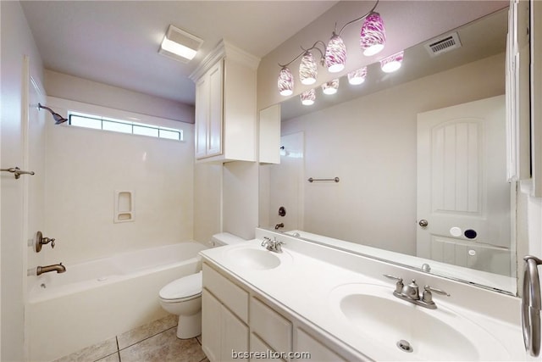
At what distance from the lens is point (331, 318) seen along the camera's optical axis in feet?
2.46

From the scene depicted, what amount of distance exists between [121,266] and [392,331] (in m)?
2.80

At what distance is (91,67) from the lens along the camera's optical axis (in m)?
2.01

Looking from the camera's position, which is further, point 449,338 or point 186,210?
point 186,210

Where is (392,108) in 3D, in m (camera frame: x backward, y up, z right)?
(-1.17, 0.41, 0.70)

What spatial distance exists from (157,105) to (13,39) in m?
1.55

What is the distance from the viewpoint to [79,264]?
219 centimetres

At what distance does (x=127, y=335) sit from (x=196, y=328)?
60cm

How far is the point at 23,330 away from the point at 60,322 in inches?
8.5

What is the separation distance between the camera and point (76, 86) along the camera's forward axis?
2.21 m

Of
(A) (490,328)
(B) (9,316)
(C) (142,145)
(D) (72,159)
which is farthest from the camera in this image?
(C) (142,145)

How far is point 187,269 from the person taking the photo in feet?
7.25

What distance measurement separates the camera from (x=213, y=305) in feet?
4.35

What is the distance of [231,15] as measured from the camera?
1.41 meters

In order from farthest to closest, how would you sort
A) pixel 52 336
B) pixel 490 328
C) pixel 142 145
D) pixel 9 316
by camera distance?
pixel 142 145, pixel 52 336, pixel 9 316, pixel 490 328

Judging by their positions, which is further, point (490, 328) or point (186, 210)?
point (186, 210)

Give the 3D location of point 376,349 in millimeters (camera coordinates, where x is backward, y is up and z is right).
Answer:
(-612, -509, 318)

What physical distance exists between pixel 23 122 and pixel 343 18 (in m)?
2.23

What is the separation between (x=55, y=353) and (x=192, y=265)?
1099 millimetres

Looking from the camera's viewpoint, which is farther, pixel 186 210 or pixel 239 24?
pixel 186 210

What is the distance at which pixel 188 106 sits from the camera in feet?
9.94

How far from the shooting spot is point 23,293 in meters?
1.36

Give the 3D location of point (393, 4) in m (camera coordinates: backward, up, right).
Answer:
(-1.05, 0.91, 0.63)
